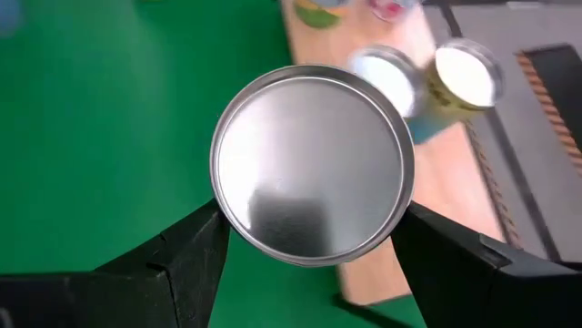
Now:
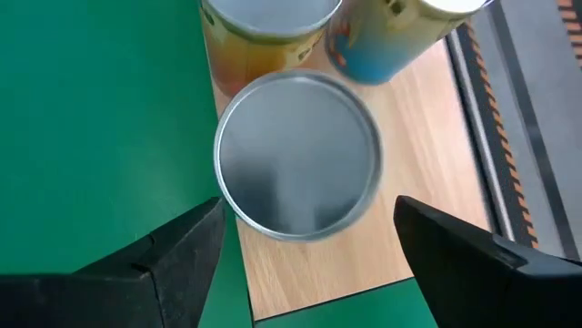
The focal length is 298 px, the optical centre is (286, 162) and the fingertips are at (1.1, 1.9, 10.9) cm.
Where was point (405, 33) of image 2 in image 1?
[445, 115]
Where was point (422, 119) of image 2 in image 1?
[449, 165]
